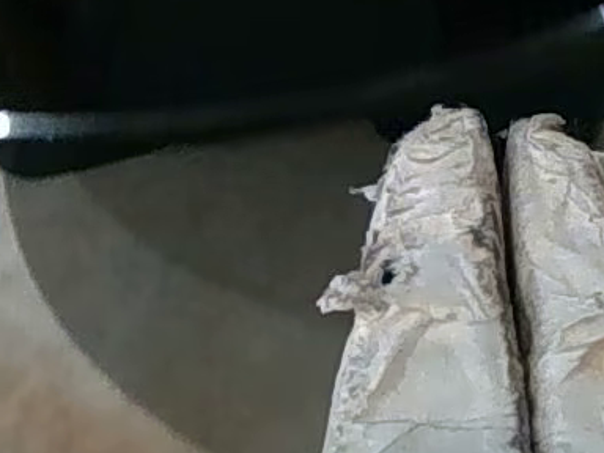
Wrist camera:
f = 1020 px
In camera coordinates, the spot at (49,398) has a depth of 83.8 centimeters.
In camera coordinates, the spot at (5,121) has a depth of 44.2 centimeters.
In camera coordinates, the spot at (247,29) has a depth of 45.8 centimeters.
In camera coordinates, the spot at (43,16) has a depth of 48.6 centimeters.
In camera coordinates, the spot at (505,0) has a depth of 44.5 centimeters.
In camera coordinates, the spot at (368,107) has a depth of 42.3 centimeters.
Straight-line distance, the spot at (247,29) to the spot at (368,107): 7.4 centimeters.
distance from the spot at (505,0) to the spot at (43,16) is roughly 21.5 centimeters
